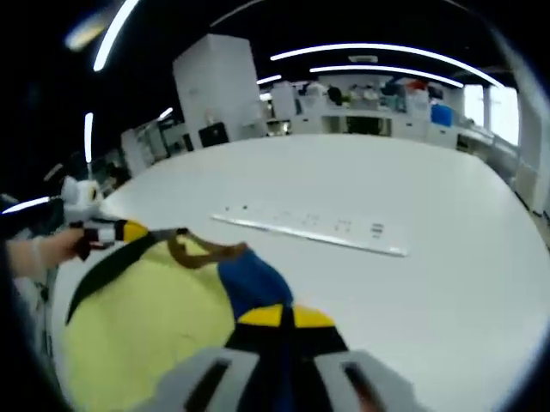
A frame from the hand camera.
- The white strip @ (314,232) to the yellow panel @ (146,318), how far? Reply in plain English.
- 0.237m
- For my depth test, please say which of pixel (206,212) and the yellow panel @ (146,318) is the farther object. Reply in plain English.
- It's pixel (206,212).
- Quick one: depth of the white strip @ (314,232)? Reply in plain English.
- It's about 0.226m away.
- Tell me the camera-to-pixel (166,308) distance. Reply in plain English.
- Depth: 0.154m.
